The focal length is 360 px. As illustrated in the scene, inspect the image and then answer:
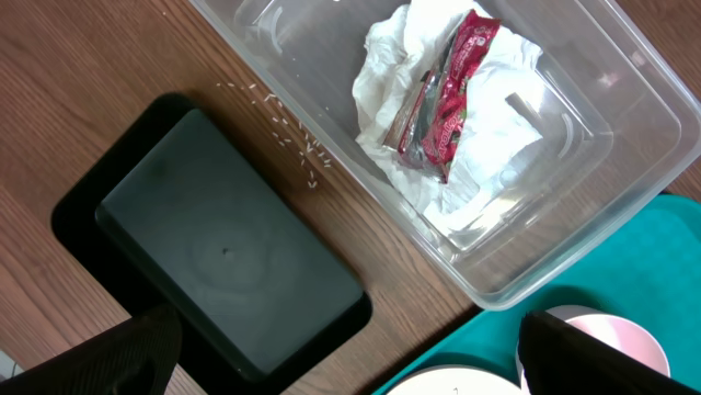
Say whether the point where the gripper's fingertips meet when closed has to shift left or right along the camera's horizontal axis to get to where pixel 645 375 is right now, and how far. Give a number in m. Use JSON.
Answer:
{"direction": "right", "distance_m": 0.052}

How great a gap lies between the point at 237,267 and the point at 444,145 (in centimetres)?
23.5

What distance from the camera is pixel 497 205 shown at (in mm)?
331

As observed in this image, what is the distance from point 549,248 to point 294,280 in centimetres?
25.0

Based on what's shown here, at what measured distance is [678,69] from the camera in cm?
31.1

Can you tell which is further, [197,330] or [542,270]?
[197,330]

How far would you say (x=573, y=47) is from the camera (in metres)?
0.286

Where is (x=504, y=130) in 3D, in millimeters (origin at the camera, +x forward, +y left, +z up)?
(311, -133, 61)

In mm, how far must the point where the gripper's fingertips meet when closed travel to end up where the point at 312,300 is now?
277

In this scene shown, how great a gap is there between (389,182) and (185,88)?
0.217m

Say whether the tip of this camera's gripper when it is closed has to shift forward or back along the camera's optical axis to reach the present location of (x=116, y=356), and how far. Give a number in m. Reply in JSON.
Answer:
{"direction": "back", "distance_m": 0.025}

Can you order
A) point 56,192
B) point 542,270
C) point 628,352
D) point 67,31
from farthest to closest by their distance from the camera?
point 56,192 → point 67,31 → point 628,352 → point 542,270

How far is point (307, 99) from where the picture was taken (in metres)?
0.331

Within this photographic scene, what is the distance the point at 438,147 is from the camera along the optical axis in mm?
279

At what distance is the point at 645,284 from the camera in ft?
1.105

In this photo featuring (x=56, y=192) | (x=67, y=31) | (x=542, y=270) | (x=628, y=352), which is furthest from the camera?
(x=56, y=192)

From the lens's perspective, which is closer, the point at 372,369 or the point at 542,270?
the point at 542,270

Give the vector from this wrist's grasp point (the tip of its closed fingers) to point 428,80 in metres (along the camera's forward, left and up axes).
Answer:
(0.171, -0.058, 0.123)

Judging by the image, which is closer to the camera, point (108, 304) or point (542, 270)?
point (542, 270)

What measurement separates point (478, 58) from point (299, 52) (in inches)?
6.21

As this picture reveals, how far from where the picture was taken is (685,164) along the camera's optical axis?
222 millimetres

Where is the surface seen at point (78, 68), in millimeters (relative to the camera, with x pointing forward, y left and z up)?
(347, 270, 128)

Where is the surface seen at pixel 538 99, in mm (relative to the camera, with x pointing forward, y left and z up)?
(315, -165, 89)

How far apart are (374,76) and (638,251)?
0.297 meters

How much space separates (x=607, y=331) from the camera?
30.7cm

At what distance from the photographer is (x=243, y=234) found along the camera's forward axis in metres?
0.357

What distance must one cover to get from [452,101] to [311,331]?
10.22 inches
